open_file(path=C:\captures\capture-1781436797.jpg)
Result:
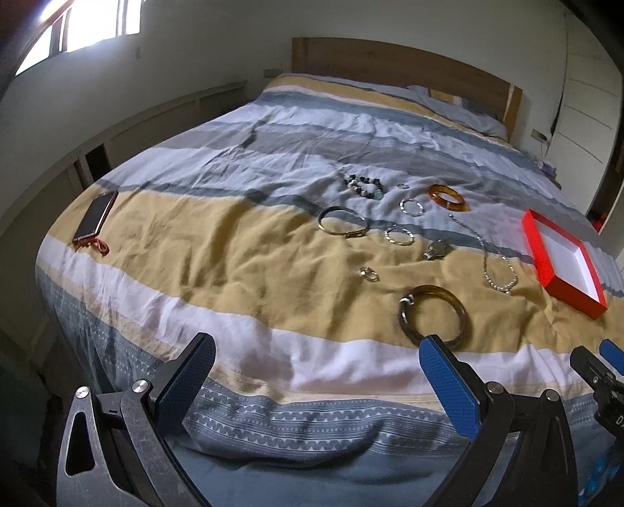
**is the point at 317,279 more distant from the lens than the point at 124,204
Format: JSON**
{"answer": false}

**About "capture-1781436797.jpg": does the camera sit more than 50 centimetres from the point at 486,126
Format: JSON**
{"answer": true}

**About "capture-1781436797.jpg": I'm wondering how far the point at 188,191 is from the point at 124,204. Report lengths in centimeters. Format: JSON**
{"answer_cm": 14.5}

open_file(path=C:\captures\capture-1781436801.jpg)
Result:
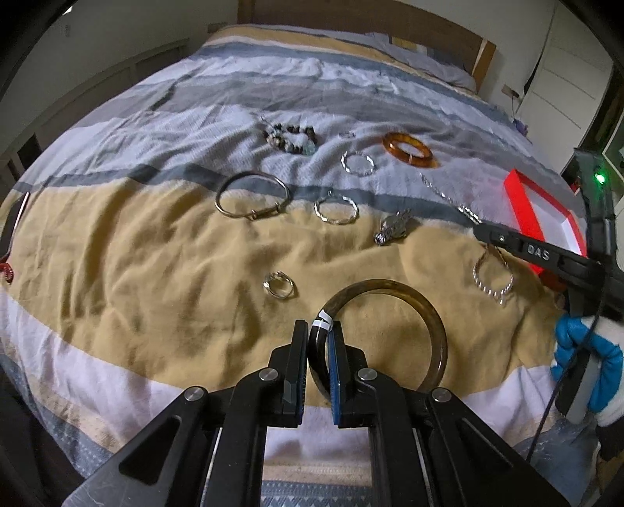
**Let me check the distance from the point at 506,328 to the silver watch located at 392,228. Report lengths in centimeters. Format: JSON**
{"answer_cm": 14.2}

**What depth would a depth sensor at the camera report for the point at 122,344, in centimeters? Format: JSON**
{"answer_cm": 12.5}

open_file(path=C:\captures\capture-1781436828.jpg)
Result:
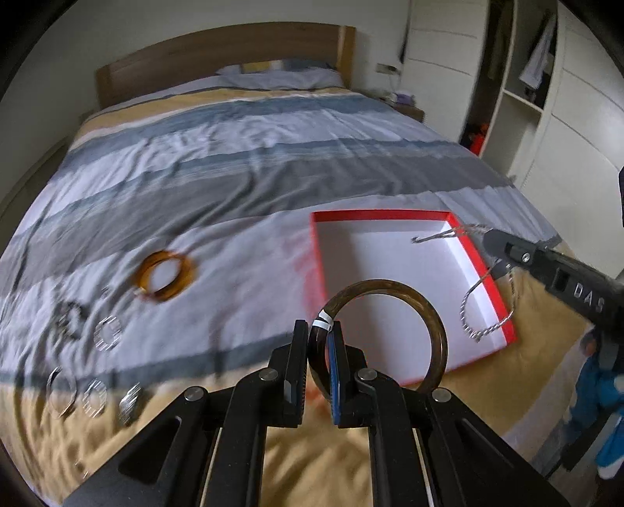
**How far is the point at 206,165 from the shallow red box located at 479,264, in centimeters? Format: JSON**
{"answer_cm": 52.0}

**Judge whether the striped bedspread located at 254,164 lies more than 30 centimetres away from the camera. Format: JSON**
{"answer": true}

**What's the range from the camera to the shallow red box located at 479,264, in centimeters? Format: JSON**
{"answer_cm": 25.4}

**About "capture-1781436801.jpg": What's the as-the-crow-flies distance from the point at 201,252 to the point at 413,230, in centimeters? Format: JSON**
{"answer_cm": 18.8}

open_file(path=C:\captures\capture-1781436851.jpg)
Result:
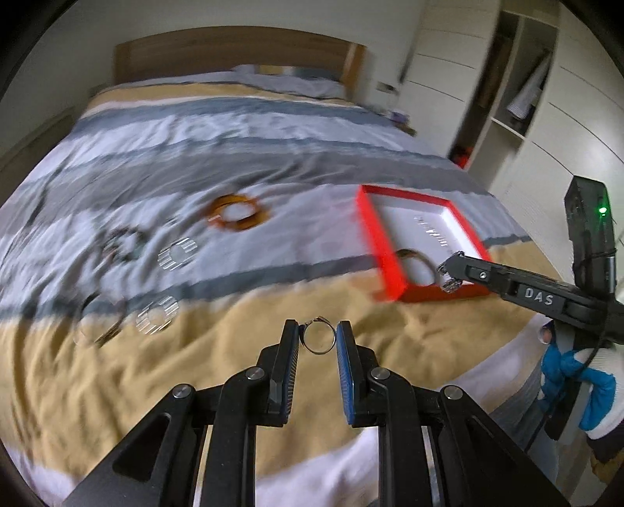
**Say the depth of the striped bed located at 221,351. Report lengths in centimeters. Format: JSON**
{"answer_cm": 19.1}

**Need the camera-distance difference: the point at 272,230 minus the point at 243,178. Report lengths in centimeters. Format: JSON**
{"answer_cm": -7.2}

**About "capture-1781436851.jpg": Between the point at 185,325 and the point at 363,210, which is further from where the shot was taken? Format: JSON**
{"answer": "point at 363,210"}

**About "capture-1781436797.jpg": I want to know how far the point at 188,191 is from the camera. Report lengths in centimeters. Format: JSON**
{"answer_cm": 35.9}

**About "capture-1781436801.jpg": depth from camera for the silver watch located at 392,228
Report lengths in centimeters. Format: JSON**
{"answer_cm": 21.1}

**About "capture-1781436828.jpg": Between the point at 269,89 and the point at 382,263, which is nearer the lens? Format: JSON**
{"answer": "point at 382,263"}

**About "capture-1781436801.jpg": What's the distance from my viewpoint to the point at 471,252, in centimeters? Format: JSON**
{"answer_cm": 20.4}

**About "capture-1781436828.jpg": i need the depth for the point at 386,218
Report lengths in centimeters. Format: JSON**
{"answer_cm": 30.5}

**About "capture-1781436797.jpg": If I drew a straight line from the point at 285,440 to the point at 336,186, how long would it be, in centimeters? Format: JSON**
{"answer_cm": 35.7}

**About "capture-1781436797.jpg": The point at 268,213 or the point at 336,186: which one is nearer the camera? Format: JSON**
{"answer": "point at 268,213"}

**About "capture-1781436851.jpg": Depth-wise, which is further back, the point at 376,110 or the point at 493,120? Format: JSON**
{"answer": "point at 376,110"}

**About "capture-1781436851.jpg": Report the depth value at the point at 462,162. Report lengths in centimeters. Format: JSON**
{"answer_cm": 144.0}

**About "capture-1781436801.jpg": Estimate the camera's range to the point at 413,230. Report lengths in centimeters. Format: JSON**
{"answer_cm": 21.4}

